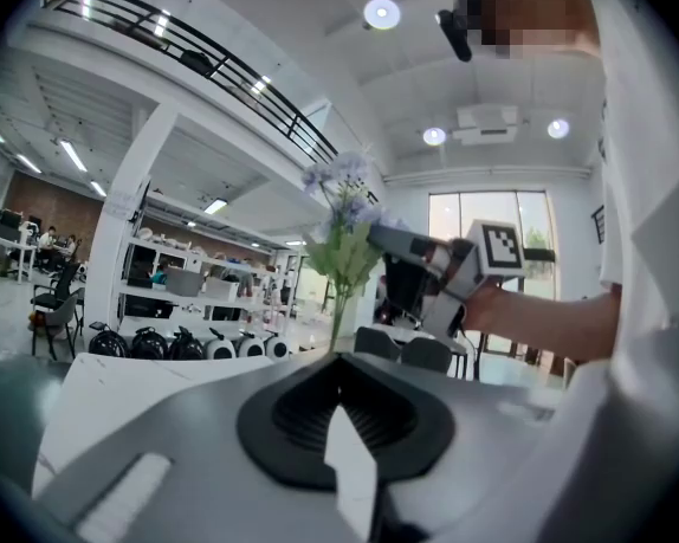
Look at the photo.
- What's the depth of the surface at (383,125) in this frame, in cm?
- around 387.3 cm
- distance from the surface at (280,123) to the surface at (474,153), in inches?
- around 200.2 in
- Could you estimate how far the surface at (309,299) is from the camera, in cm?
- around 617.4 cm
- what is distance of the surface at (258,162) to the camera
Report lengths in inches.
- around 67.2 in
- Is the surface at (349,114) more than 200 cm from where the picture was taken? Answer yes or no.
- yes
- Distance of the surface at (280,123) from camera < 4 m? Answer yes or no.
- yes
